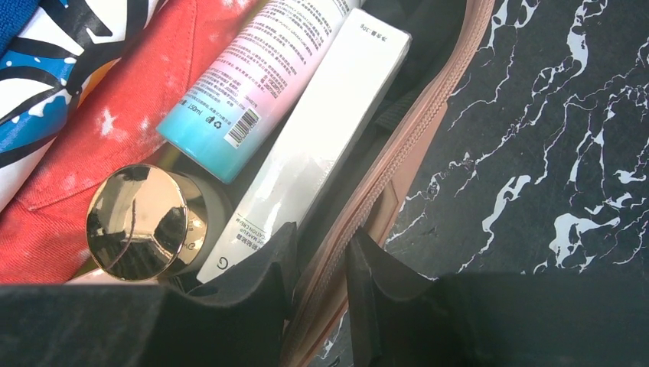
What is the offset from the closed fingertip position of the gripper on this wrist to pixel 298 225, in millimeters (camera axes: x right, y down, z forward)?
(-12, 1, 20)

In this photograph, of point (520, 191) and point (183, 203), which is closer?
point (183, 203)

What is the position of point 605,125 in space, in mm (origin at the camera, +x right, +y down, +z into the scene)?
(209, -46, 245)

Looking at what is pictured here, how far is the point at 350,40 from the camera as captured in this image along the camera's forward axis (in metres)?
0.169

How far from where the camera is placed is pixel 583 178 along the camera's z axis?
24.3cm

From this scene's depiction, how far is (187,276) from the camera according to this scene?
0.174 m

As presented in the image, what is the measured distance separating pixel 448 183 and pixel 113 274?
8.33 inches

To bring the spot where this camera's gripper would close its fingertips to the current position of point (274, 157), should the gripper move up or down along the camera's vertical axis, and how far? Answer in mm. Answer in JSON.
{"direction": "up", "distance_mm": 34}

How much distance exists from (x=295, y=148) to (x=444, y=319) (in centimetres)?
14.0

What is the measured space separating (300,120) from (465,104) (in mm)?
140

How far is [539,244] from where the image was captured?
0.791ft

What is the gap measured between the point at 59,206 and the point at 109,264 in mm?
39

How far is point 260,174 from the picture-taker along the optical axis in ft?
0.555

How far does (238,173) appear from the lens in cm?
18.3

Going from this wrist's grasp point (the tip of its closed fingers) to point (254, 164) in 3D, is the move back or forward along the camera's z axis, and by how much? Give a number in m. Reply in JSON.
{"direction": "forward", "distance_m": 0.034}

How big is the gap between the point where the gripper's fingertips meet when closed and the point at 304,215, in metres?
0.023

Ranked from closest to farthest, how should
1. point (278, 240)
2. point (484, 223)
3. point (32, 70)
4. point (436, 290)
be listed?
point (436, 290) < point (278, 240) < point (32, 70) < point (484, 223)

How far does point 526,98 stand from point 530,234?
0.330ft

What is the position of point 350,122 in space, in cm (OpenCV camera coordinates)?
(1.3, -3.2, 16.8)

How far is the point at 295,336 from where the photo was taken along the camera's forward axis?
141mm

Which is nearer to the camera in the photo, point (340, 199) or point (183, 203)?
point (183, 203)

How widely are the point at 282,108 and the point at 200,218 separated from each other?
67mm

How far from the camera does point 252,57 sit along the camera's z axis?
15.8 centimetres

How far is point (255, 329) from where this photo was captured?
0.061m

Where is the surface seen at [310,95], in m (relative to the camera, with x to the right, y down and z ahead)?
(-0.008, -0.046, 0.168)

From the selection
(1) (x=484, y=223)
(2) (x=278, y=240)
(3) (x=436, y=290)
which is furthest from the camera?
(1) (x=484, y=223)

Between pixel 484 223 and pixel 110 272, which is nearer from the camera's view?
pixel 110 272
